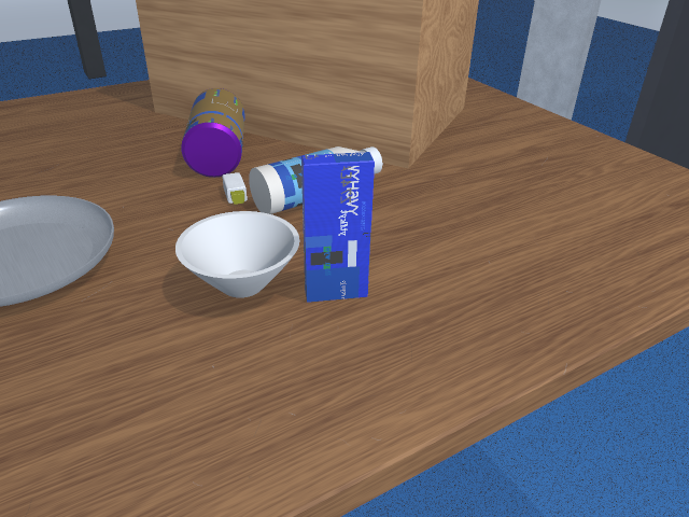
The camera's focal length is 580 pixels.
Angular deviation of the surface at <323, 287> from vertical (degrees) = 0
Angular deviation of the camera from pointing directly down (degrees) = 55
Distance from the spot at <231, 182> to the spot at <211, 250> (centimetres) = 14.0
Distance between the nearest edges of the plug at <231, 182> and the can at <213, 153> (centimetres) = 2.0
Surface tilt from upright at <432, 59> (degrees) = 0
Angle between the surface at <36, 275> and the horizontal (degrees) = 0
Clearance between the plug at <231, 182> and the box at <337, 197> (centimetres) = 16.2
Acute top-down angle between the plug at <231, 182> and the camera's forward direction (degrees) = 19
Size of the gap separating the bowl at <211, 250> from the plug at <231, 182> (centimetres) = 9.2
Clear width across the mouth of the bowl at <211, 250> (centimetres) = 9.1
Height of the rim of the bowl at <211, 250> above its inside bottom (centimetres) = 4.0
